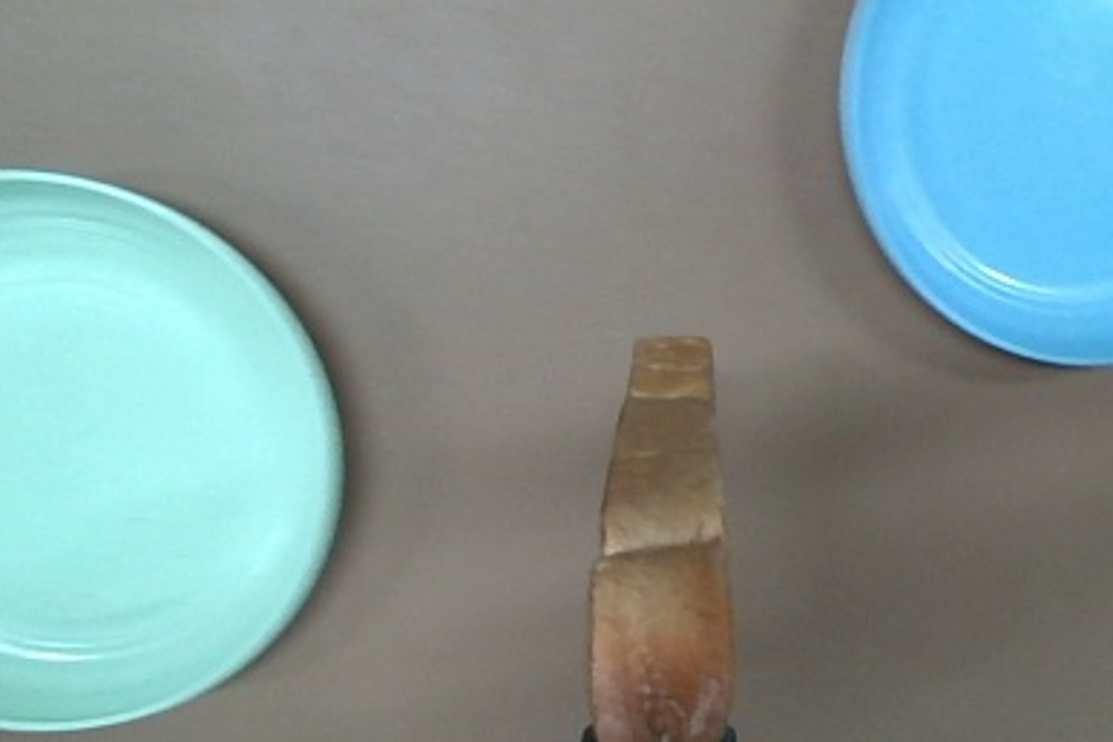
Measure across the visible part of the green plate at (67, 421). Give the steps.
True span ~ 19.9 cm
Edge pixels: (69, 176), (69, 726)
Apparent span = 726 - 176 = 550 px
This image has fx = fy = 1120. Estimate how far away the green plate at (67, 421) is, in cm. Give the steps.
Distance from the camera = focal length * true span / apparent span = 1120 * 19.9 / 550 = 40.5 cm
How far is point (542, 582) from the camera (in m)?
0.437
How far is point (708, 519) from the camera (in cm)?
15.1
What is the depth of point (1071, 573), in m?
0.464
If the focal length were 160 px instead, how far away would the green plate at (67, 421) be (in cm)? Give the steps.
Distance from the camera = focal length * true span / apparent span = 160 * 19.9 / 550 = 5.8 cm
